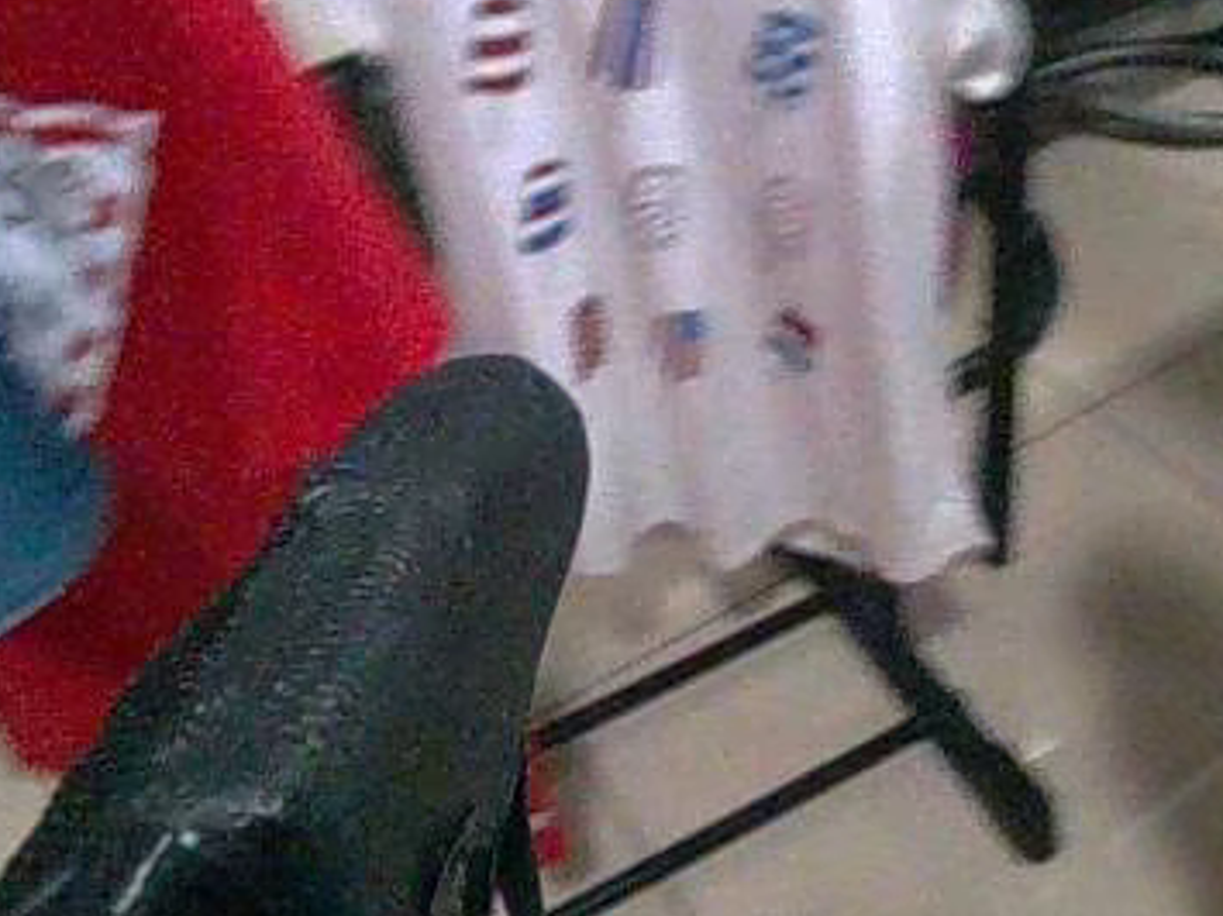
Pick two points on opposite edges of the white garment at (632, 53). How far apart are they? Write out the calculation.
True size ≈ 33.1 cm
Edges: (398, 64), (1021, 35)
Size in pixels = √((1021 − 398)² + (64 − 35)²) = 624 px
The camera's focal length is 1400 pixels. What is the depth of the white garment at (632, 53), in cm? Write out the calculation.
Distance from the camera = focal length × true size / size in pixels = 1400 × 33.1 / 624 = 74.3 cm
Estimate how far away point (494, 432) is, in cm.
8.8
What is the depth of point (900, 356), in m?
0.790
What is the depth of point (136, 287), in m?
0.572
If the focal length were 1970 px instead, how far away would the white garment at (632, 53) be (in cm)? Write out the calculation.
Distance from the camera = focal length × true size / size in pixels = 1970 × 33.1 / 624 = 104.5 cm
